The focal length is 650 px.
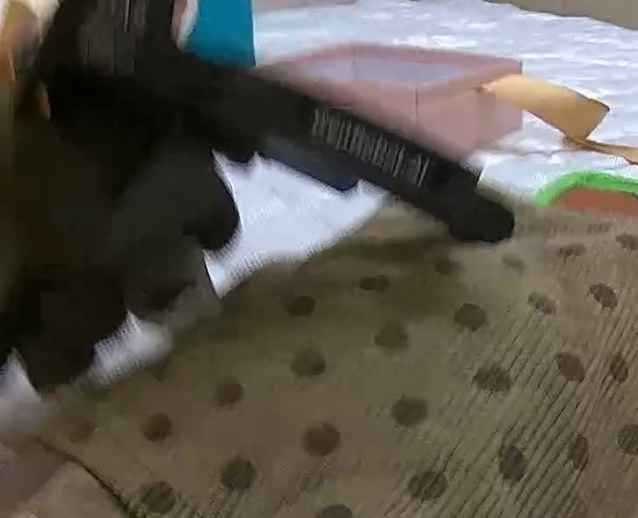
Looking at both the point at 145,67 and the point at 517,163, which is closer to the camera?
the point at 145,67

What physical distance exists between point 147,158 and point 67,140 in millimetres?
25

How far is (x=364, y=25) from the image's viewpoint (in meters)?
1.296

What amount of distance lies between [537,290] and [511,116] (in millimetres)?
429

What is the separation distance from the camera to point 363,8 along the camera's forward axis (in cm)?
156.2

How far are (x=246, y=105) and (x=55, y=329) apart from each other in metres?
0.093

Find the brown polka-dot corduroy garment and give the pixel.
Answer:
(453, 419)

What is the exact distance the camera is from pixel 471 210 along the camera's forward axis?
20.2cm

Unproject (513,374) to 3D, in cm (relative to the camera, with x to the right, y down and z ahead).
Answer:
(4.6, 2.7, 15.0)

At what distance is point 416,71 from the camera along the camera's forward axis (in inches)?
24.98

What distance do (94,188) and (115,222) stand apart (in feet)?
0.040

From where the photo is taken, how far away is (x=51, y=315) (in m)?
0.195

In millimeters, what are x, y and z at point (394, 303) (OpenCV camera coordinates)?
(20, 12, 171)

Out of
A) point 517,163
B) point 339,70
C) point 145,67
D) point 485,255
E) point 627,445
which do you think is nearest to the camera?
point 627,445

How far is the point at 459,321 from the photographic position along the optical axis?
16.3 cm

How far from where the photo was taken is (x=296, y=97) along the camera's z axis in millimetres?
175

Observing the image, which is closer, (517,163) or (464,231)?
(464,231)

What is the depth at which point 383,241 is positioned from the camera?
0.210 meters
